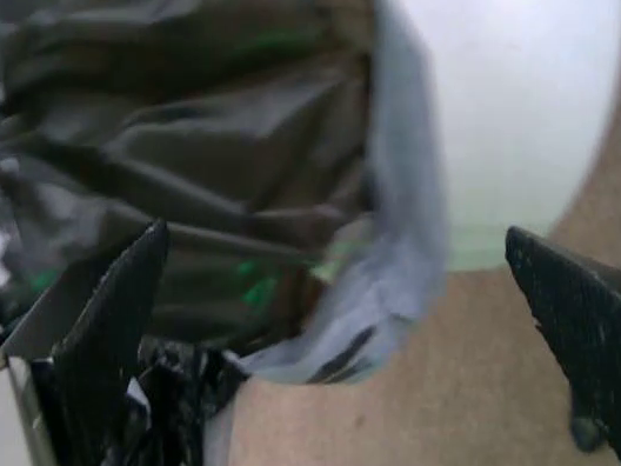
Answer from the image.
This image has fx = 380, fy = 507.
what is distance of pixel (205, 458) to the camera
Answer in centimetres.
That's 85.8 cm.
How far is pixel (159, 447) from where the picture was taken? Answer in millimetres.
Maybe 859 mm.
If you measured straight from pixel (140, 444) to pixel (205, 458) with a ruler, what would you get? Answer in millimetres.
Estimated: 150 mm.
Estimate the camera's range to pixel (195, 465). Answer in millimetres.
I'd estimate 856 mm.
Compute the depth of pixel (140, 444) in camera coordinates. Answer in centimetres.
About 84.9 cm.
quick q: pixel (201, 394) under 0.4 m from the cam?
No
